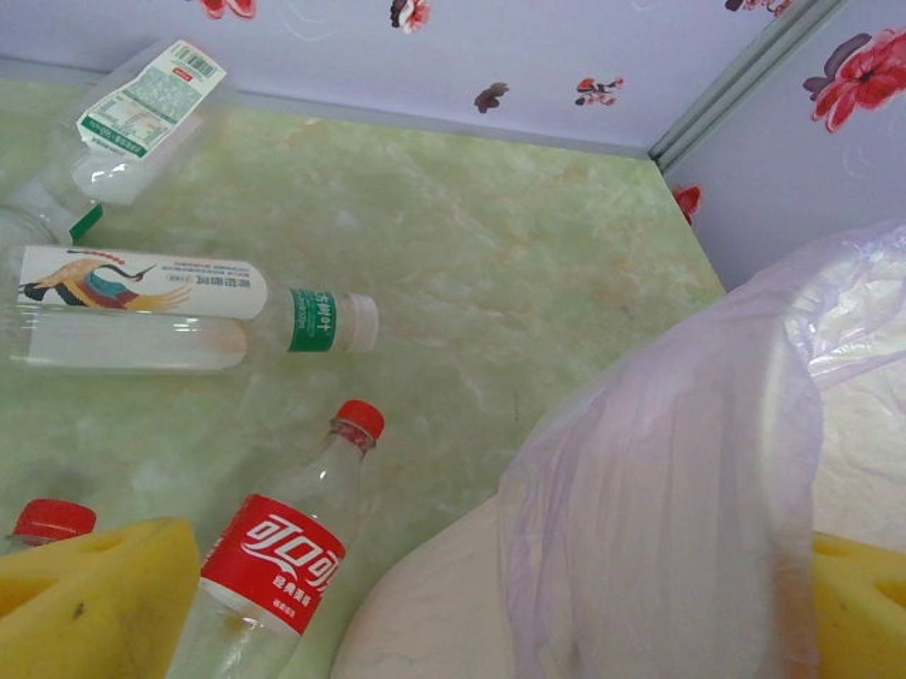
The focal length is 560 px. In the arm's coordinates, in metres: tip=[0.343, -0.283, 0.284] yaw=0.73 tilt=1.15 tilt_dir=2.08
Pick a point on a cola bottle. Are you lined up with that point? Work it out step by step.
Cola bottle: pixel (269, 566)
Spot straight below the gripper: (250, 633)
Gap right in the image ~ 0.000 m
Gap up in the image ~ 0.027 m
Image right, in the arm's axes = (cos(yaw), sin(yaw)) = (cos(0.73), sin(0.73)) = (0.745, 0.667)
Image up, in the arm's axes = (-sin(yaw), cos(yaw)) = (-0.667, 0.745)
Move = gap right * image right + gap up * image up = 0.000 * (0.745, 0.667) + 0.027 * (-0.667, 0.745) = (-0.018, 0.020) m
Target = tip + move = (0.343, -0.283) + (-0.018, 0.020) = (0.325, -0.263) m
Length of the move = sqrt((-0.018)**2 + 0.020**2) = 0.027 m
Lined up (within 0.02 m)? 0.027 >= 0.02, so no
